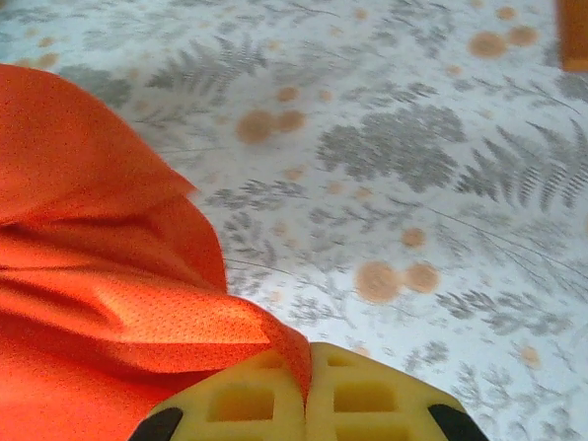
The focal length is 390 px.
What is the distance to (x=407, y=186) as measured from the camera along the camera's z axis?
1.261 ft

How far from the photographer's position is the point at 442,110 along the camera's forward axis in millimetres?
410

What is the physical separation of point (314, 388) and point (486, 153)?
38.2 cm

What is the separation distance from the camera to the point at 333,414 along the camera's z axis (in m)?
0.061

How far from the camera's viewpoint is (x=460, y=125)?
40.0 cm

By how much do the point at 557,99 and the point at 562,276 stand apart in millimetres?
192

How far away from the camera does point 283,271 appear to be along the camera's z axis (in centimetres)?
37.2

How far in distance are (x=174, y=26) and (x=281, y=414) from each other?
1.870ft

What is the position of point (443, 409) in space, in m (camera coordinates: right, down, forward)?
(0.024, 0.030, 0.061)

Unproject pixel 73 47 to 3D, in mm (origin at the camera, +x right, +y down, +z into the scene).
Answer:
(-309, -242, 535)

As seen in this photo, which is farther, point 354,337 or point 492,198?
point 492,198

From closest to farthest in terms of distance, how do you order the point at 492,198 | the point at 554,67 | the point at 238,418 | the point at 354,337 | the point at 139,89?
the point at 238,418 < the point at 354,337 < the point at 492,198 < the point at 554,67 < the point at 139,89

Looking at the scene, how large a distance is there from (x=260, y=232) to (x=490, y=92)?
0.951 feet

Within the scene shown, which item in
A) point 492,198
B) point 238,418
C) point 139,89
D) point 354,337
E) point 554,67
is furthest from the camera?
point 139,89

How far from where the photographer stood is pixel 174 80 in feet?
1.589

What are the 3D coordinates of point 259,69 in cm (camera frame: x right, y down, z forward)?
(-4.2, -18.5, 46.9)

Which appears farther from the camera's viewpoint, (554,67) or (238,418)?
(554,67)

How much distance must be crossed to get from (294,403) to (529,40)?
0.507 m

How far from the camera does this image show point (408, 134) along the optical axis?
15.98 inches

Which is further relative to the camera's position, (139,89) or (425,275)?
(139,89)

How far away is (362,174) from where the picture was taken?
39.7cm

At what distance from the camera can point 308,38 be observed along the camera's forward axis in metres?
0.476

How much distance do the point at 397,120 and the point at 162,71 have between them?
0.303 meters
